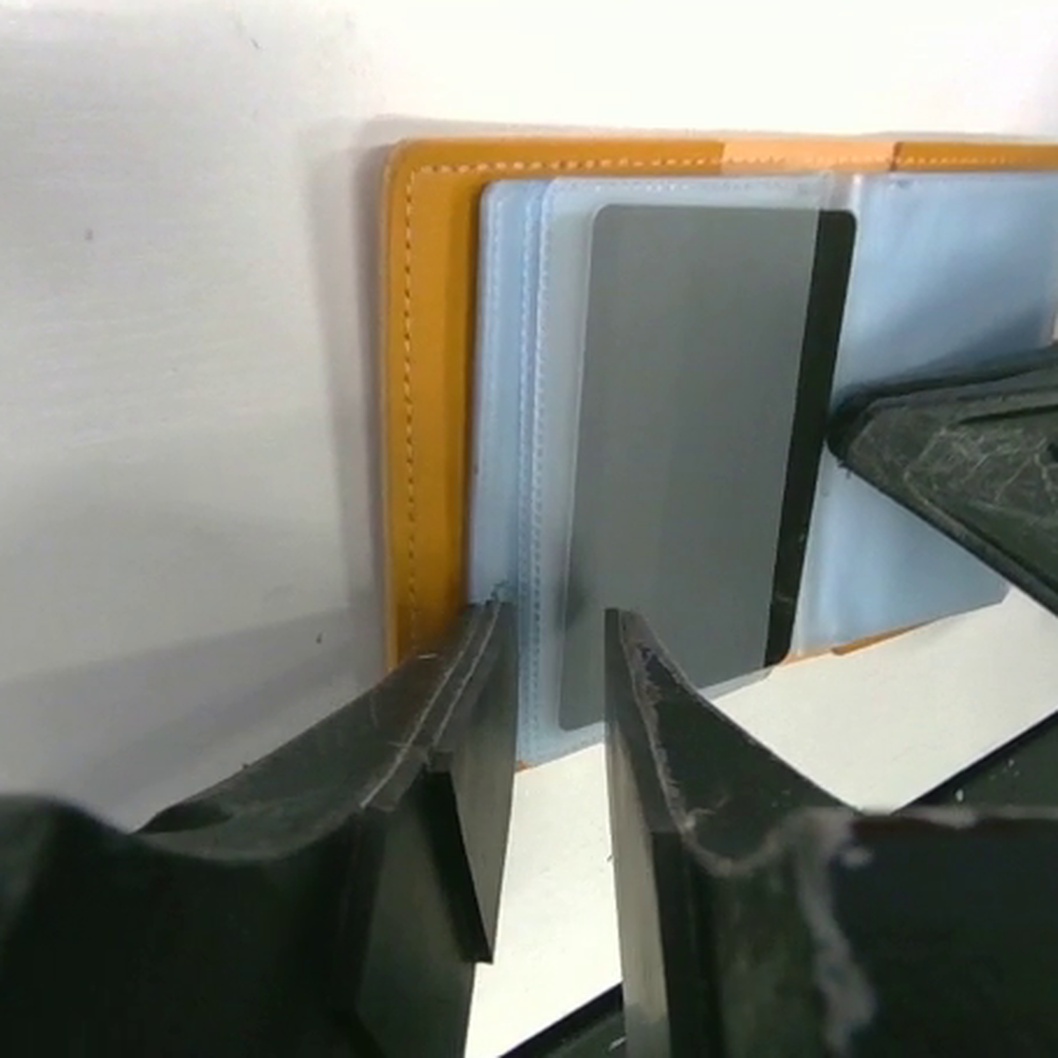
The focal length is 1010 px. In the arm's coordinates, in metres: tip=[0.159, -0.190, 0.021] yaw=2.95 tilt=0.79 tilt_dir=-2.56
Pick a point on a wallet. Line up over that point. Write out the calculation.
Wallet: at (440, 175)
Where the gripper would land: (526, 602)
Gap right in the picture: about -0.010 m
Gap up in the picture: about 0.063 m
Picture right, in the arm's axes = (cos(yaw), sin(yaw)) = (cos(2.95), sin(2.95)) = (-0.982, 0.190)
Picture up, in the arm's axes = (-sin(yaw), cos(yaw)) = (-0.190, -0.982)
Move = gap right * picture right + gap up * picture up = -0.010 * (-0.982, 0.190) + 0.063 * (-0.190, -0.982) = (-0.002, -0.064) m
Goal = tip + move = (0.159, -0.190) + (-0.002, -0.064) = (0.157, -0.254) m
Length of the move = sqrt((-0.002)^2 + (-0.064)^2) = 0.064 m
Already lined up (within 0.02 m)? 0.064 >= 0.02, so no
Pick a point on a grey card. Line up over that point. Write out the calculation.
Grey card: at (715, 280)
Where the gripper would land: (526, 602)
Gap right in the picture: about 0.036 m
Gap up in the picture: about 0.046 m
Picture right, in the arm's axes = (cos(yaw), sin(yaw)) = (cos(2.95), sin(2.95)) = (-0.982, 0.190)
Picture up, in the arm's axes = (-sin(yaw), cos(yaw)) = (-0.190, -0.982)
Move = gap right * picture right + gap up * picture up = 0.036 * (-0.982, 0.190) + 0.046 * (-0.190, -0.982) = (-0.044, -0.038) m
Goal = tip + move = (0.159, -0.190) + (-0.044, -0.038) = (0.115, -0.228) m
Length of the move = sqrt((-0.044)^2 + (-0.038)^2) = 0.058 m
Already lined up (within 0.02 m)? 0.058 >= 0.02, so no
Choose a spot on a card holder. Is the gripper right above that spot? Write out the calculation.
Card holder: at (961, 233)
Where the gripper would land: (526, 602)
Gap right in the picture: about 0.099 m
Gap up in the picture: about 0.049 m
Picture right, in the arm's axes = (cos(yaw), sin(yaw)) = (cos(2.95), sin(2.95)) = (-0.982, 0.190)
Picture up, in the arm's axes = (-sin(yaw), cos(yaw)) = (-0.190, -0.982)
Move = gap right * picture right + gap up * picture up = 0.099 * (-0.982, 0.190) + 0.049 * (-0.190, -0.982) = (-0.107, -0.029) m
Goal = tip + move = (0.159, -0.190) + (-0.107, -0.029) = (0.052, -0.219) m
Length of the move = sqrt((-0.107)^2 + (-0.029)^2) = 0.111 m
Lined up (within 0.02 m)? 0.111 >= 0.02, so no
